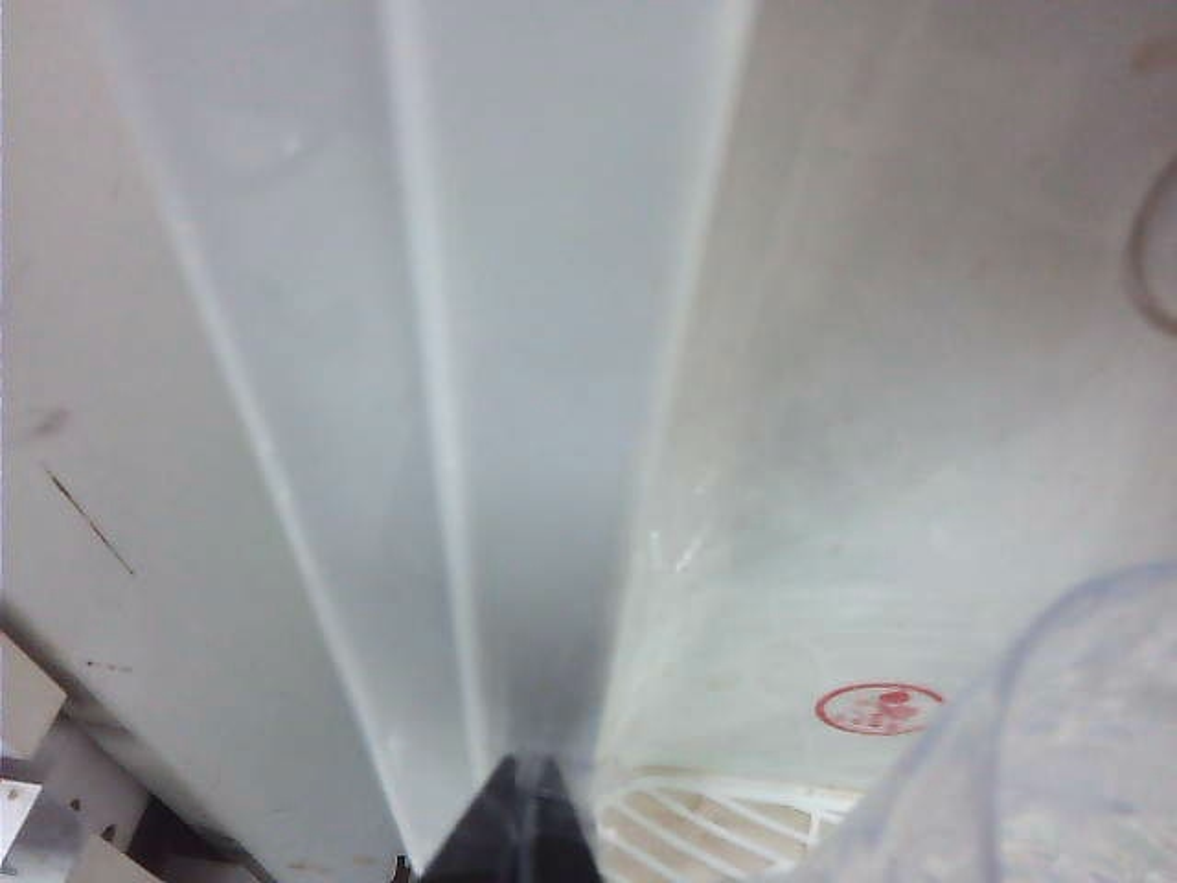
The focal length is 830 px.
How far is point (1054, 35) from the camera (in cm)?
7.3
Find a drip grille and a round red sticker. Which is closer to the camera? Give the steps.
Drip grille: pixel (718, 817), depth ≈ 20.1 cm
Round red sticker: pixel (881, 707), depth ≈ 17.2 cm
Depths: 17.2 < 20.1
Closer to the camera: round red sticker
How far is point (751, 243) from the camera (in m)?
0.09
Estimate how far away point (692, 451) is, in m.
0.12
